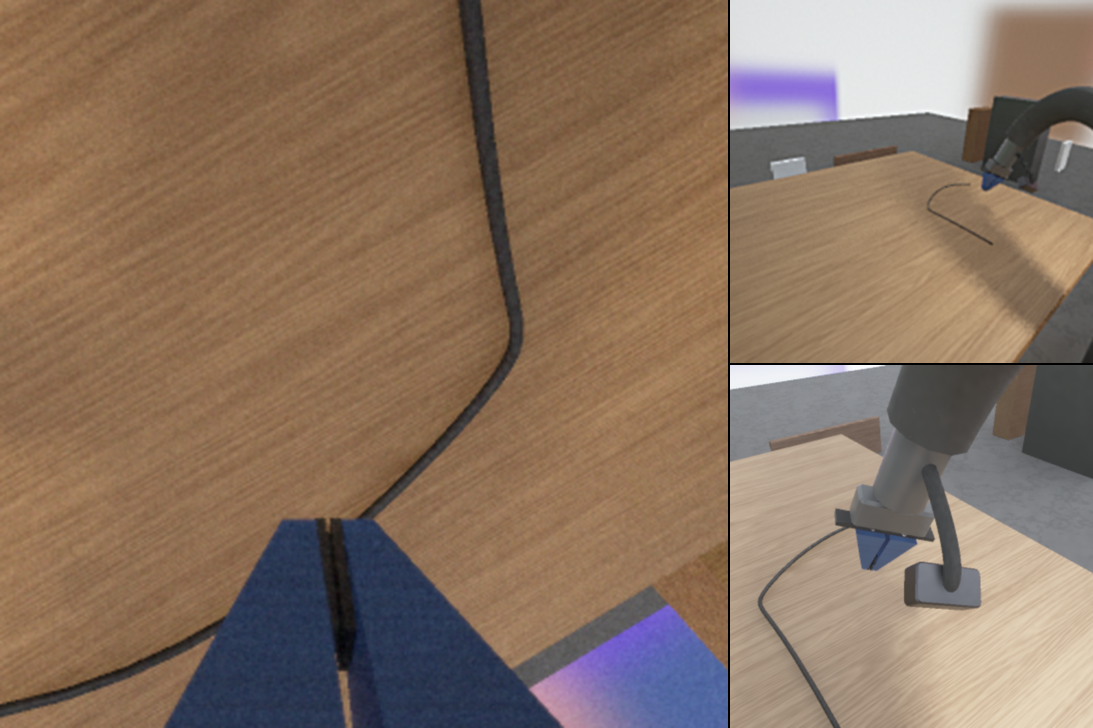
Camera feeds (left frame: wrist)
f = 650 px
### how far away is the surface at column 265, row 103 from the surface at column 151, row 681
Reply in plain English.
Roughly 33.3 cm.

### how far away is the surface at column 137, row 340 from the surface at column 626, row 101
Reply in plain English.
Roughly 18.6 cm.

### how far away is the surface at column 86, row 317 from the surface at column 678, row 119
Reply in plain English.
Roughly 22.5 cm.

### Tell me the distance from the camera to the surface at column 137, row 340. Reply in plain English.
Roughly 19.8 cm.

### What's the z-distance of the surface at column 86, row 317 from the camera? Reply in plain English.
I'd say 18.2 cm.

